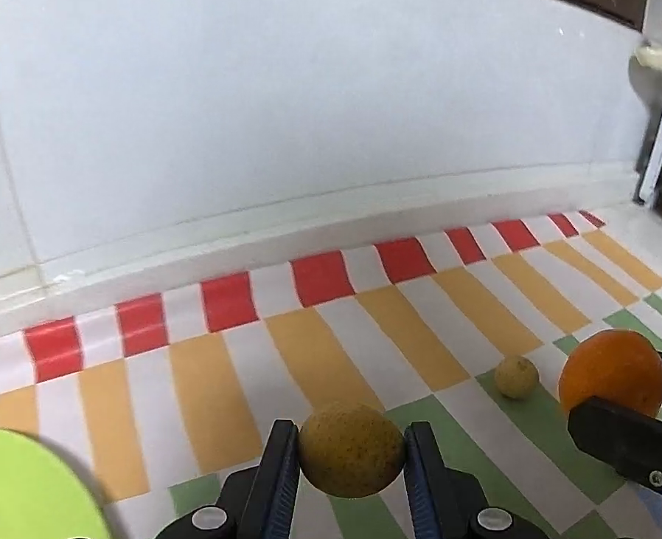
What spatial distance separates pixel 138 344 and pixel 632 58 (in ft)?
2.003

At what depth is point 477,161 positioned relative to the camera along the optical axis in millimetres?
408

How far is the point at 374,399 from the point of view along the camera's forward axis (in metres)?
0.260

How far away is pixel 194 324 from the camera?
0.309m

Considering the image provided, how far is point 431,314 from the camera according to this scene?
0.327m

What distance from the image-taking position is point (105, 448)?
8.71 inches

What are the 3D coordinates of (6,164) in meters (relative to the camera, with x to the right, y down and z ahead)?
(-0.204, -0.072, 0.227)

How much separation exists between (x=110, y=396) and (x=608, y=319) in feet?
1.254

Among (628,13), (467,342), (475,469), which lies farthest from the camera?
(628,13)

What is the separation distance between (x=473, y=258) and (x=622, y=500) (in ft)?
0.809

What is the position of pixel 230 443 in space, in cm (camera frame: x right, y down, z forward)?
(-5.6, 9.4, 23.0)

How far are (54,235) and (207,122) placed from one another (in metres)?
0.128

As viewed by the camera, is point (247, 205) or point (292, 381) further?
point (247, 205)

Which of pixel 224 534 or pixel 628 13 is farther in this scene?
pixel 628 13

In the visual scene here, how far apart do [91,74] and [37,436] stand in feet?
0.724

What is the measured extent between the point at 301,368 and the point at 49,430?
16.7 centimetres

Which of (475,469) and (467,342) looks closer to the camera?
(475,469)

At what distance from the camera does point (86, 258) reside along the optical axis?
0.286 m

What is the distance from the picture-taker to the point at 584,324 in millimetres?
322

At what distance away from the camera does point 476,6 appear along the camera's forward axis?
31.5 cm

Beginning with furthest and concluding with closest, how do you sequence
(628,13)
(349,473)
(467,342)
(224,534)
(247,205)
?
1. (628,13)
2. (247,205)
3. (467,342)
4. (349,473)
5. (224,534)

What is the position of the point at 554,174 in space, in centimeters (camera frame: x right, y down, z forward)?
(25.0, -11.3, 46.2)

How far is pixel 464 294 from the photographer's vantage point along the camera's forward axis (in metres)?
0.350
